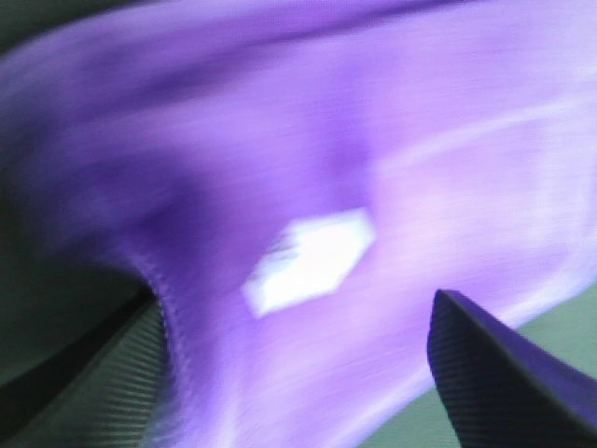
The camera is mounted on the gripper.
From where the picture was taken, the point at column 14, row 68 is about 0.079 m away.
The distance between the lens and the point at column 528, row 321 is 0.242 m.
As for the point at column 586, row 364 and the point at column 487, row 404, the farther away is the point at column 586, row 364.
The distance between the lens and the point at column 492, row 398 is 0.088 m.
